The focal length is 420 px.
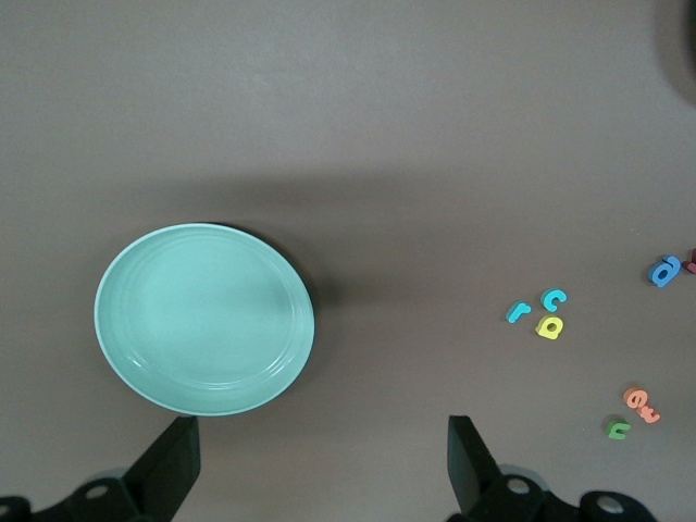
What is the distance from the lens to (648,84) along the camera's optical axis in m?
0.385

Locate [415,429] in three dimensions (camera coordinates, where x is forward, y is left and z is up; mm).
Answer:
(485, -74, -188)

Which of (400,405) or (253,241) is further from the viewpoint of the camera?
(400,405)

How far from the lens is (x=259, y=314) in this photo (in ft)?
1.357

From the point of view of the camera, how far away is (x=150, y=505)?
0.115 meters

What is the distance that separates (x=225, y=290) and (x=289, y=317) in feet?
0.218

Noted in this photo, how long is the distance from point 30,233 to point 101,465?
263 millimetres

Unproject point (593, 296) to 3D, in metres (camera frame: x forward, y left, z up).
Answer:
(0.453, -0.261, -0.033)

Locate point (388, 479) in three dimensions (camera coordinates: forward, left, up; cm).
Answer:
(50.5, -4.5, -25.7)

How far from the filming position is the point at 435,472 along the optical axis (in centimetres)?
50.9

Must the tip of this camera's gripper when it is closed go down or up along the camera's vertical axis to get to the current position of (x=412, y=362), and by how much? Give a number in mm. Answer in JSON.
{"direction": "down", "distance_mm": 42}

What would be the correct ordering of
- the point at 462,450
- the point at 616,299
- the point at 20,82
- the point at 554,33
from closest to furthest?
1. the point at 462,450
2. the point at 20,82
3. the point at 554,33
4. the point at 616,299

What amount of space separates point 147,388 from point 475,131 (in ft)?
1.303

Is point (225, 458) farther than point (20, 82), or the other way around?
point (225, 458)

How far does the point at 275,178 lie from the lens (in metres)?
0.379

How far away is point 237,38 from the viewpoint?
13.40 inches

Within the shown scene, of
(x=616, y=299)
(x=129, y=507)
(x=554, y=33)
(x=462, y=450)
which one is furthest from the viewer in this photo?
(x=616, y=299)

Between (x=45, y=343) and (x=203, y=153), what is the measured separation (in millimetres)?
246

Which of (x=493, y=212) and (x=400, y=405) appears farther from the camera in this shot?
(x=400, y=405)

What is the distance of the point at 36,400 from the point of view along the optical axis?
42.5cm

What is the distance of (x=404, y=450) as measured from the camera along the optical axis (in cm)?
49.3

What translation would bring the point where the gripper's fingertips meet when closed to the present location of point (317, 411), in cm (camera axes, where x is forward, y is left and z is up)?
(29.9, 2.8, -9.8)

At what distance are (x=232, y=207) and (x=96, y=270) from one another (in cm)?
14.1

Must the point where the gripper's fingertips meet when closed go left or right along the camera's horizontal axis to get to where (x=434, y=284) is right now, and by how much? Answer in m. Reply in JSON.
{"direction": "right", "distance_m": 0.095}

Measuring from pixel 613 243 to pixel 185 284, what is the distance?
0.433 meters

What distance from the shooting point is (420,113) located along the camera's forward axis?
0.374 m

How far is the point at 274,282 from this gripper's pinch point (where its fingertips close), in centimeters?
25.1
